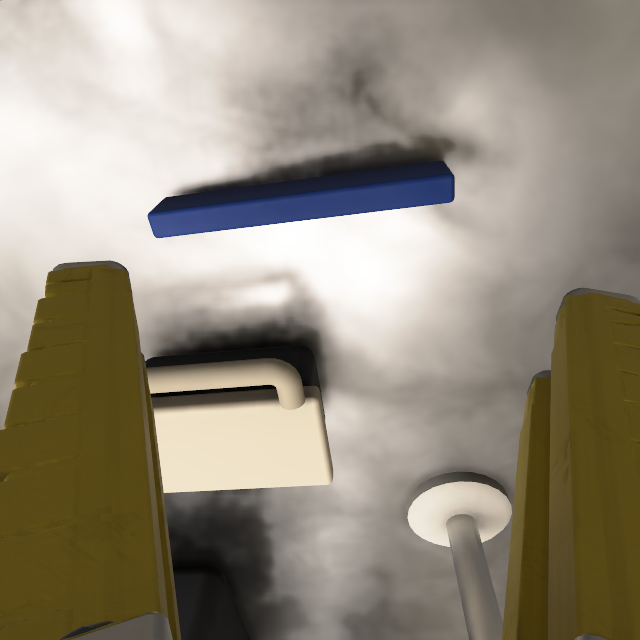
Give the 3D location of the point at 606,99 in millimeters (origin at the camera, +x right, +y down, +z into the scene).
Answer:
(117, -90, 192)

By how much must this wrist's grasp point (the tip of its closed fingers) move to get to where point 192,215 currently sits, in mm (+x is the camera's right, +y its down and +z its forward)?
(-61, -49, 54)

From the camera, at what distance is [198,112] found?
0.662 ft

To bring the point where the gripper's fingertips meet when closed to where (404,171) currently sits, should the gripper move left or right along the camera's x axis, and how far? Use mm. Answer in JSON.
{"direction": "right", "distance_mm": 29}

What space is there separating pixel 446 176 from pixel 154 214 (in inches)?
4.82

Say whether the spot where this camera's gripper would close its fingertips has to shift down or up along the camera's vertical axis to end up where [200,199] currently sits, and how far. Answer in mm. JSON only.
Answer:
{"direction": "up", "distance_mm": 58}

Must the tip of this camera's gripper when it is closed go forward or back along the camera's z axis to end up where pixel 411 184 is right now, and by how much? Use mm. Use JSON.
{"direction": "forward", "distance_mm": 42}

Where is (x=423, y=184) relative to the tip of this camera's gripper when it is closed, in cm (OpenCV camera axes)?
(3.5, -5.9, 4.2)

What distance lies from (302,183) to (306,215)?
1.8cm

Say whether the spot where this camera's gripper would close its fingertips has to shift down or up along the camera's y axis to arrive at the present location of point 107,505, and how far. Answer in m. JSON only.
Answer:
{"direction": "down", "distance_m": 0.022}

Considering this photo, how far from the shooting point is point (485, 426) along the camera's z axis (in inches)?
11.38

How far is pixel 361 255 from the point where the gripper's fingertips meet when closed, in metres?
0.10

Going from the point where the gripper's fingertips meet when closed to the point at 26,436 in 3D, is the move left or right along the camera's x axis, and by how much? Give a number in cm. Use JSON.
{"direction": "left", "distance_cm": 5.4}

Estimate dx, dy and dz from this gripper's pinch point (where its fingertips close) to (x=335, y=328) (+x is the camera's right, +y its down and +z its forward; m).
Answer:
(0.002, 0.000, 0.110)

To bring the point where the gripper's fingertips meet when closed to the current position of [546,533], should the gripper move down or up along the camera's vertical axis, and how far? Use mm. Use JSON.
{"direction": "down", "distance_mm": 41}

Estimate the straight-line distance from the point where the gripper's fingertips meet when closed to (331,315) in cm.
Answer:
10.6

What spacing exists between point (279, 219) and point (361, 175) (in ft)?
0.13

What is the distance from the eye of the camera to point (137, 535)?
6.5 centimetres

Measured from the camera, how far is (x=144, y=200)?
223 millimetres

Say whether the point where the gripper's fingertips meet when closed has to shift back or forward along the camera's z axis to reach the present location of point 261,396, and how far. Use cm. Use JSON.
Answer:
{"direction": "forward", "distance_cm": 7.7}
